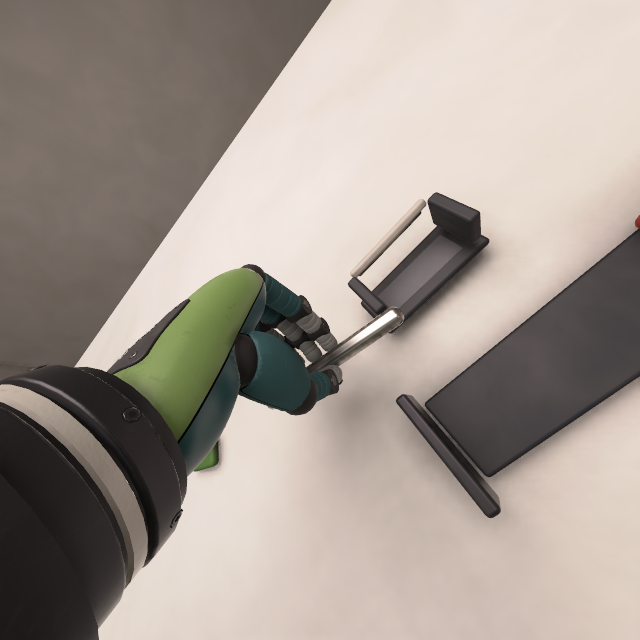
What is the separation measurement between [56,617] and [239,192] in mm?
614

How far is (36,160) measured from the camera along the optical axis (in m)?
1.80

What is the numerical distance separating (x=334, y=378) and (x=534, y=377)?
14.1cm

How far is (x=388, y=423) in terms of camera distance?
22.8 cm

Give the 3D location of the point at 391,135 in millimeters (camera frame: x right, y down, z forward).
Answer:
(99, -255, 334)

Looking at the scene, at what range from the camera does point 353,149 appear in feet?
1.21

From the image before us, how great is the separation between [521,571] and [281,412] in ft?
0.77

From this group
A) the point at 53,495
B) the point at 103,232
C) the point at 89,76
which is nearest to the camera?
the point at 53,495

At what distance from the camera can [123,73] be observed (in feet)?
5.71

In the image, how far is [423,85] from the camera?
1.078 feet

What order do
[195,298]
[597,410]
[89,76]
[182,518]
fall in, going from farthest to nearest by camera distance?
[89,76] > [182,518] > [597,410] > [195,298]

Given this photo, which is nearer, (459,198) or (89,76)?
(459,198)

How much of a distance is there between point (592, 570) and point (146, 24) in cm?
297.0

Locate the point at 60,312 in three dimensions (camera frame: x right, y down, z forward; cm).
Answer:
(-272.7, -7.9, 253.9)

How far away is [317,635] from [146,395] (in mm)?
295

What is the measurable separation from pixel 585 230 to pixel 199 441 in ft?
0.96

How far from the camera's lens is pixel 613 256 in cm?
16.6

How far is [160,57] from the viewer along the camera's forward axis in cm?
177.5

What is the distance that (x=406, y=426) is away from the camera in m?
0.22

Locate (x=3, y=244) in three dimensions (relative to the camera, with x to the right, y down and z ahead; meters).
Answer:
(-2.628, -0.627, 2.006)

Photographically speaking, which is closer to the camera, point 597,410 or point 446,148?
point 597,410

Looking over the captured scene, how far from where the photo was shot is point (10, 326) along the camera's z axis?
240.3 cm

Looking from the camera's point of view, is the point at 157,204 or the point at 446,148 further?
the point at 157,204
